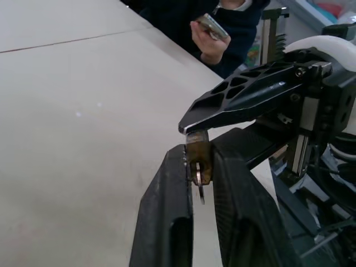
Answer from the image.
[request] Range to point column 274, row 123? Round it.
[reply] From where the picture was taken, point column 274, row 123 is about 13 centimeters away.
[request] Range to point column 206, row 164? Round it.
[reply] From where the picture was taken, point column 206, row 164 is about 9 centimeters away.
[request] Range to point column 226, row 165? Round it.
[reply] From where the picture was taken, point column 226, row 165 is about 7 centimeters away.
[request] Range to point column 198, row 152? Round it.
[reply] From where the picture was taken, point column 198, row 152 is about 9 centimeters away.
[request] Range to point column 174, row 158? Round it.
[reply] From where the picture was taken, point column 174, row 158 is about 8 centimeters away.
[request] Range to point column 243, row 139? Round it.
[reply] From where the picture was taken, point column 243, row 139 is about 13 centimeters away.
